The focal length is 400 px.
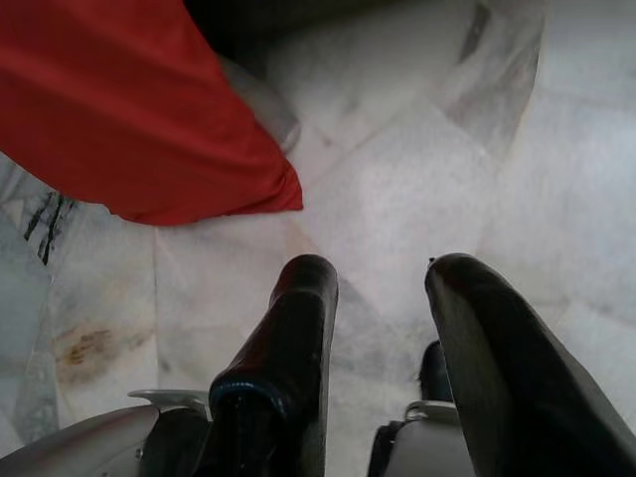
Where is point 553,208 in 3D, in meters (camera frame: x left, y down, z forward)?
(-0.349, -0.035, 0.583)

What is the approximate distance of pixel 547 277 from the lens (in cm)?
57.4

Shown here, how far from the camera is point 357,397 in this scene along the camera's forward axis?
632 mm

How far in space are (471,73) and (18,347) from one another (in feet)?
3.460

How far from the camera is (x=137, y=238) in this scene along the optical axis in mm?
800

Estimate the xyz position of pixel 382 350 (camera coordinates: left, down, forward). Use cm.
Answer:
(-10.5, 18.6, 62.8)

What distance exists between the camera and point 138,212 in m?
0.711

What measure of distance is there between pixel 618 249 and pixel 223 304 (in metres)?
0.626

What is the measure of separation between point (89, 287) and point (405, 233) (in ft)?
2.132

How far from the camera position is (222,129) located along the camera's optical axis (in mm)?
513

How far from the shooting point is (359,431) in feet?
2.056

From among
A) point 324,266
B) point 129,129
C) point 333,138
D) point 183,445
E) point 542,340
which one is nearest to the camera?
point 542,340

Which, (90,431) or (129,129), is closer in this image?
(90,431)

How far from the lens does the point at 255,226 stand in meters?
0.719

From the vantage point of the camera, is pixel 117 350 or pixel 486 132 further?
pixel 117 350

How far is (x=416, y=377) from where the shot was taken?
0.608 metres

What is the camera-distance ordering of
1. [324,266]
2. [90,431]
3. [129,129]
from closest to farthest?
[324,266] < [90,431] < [129,129]

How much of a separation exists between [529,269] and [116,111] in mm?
581

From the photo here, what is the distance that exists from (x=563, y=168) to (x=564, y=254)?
0.420ft

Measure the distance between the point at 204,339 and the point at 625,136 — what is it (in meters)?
0.748

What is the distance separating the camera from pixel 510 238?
1.944ft

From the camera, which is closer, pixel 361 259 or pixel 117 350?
pixel 361 259

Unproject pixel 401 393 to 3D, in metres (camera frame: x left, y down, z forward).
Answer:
(-0.133, 0.248, 0.612)
